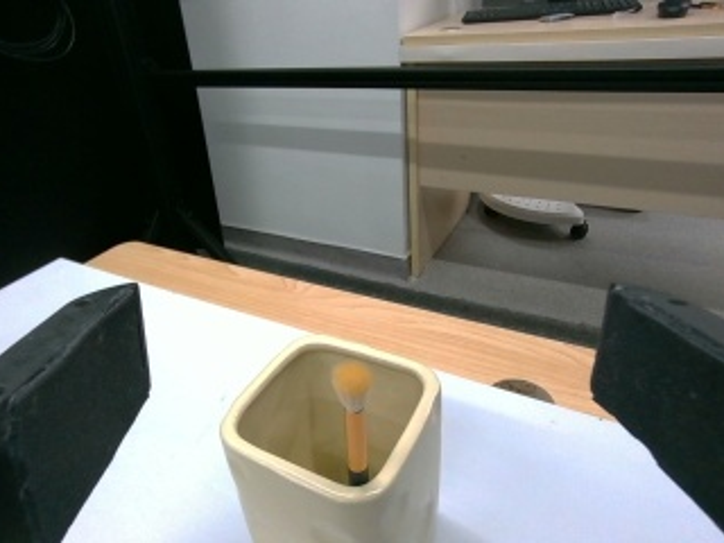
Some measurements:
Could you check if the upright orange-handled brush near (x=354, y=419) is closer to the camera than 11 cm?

no

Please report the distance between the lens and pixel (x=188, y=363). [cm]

40.6 cm

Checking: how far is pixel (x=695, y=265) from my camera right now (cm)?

160.4 cm

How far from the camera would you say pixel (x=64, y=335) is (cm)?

6.9 cm

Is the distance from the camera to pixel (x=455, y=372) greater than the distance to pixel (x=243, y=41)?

no

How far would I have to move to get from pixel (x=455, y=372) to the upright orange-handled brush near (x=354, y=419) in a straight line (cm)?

26.8 cm

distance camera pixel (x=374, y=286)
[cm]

163.7 cm

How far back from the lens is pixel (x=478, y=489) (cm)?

29.4 cm

